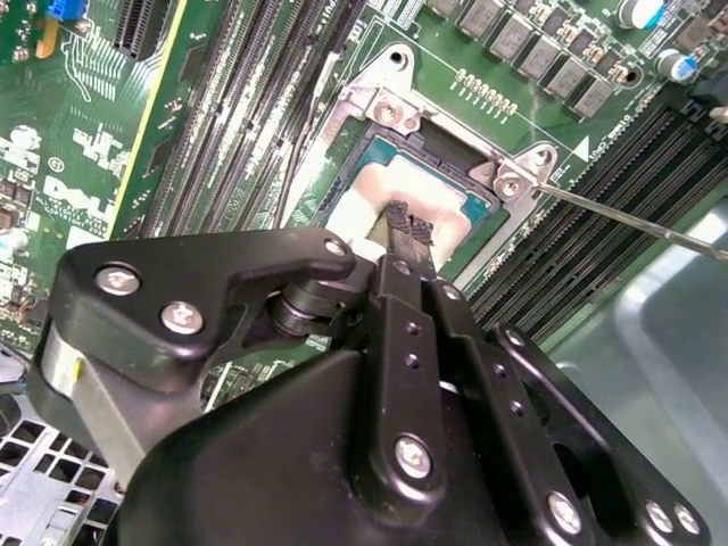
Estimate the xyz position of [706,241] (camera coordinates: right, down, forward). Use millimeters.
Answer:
(121, -10, 157)

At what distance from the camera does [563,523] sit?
0.063 m

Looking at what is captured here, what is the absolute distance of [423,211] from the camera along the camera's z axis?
0.494 feet

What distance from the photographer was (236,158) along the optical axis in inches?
5.79

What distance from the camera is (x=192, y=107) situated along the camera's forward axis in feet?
0.449

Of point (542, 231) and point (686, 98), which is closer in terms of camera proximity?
point (686, 98)

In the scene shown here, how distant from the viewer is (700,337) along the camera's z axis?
0.143 m

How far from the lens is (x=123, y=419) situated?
6.2cm

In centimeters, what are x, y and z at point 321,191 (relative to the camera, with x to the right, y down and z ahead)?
(-1.4, -2.7, 15.4)

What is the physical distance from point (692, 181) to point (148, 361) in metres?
0.167

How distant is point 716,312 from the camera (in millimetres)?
142

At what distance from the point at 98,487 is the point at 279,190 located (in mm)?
195

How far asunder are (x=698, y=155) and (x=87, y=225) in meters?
0.211

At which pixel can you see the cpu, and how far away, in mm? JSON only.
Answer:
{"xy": [382, 192], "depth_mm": 147}

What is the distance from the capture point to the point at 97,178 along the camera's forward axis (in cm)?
15.5

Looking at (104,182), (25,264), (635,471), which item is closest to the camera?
(635,471)

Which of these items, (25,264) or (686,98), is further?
(25,264)

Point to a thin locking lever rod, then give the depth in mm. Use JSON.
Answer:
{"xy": [637, 222], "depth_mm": 109}
